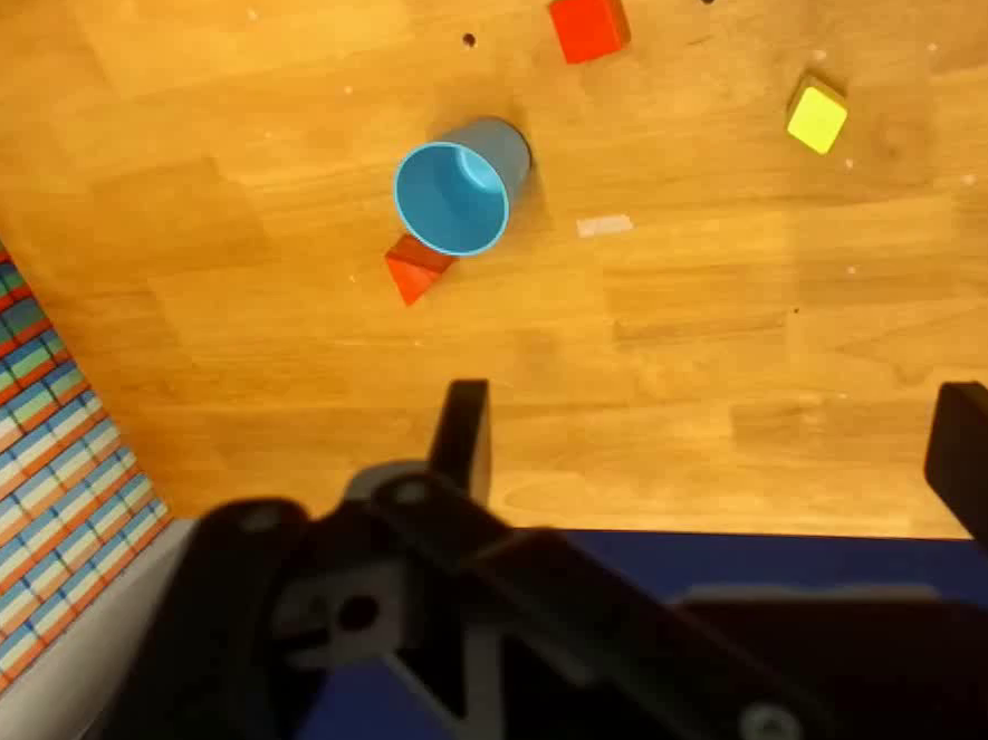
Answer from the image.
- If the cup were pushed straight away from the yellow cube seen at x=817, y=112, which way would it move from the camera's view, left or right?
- left
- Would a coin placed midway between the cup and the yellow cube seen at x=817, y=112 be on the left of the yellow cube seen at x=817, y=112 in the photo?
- yes
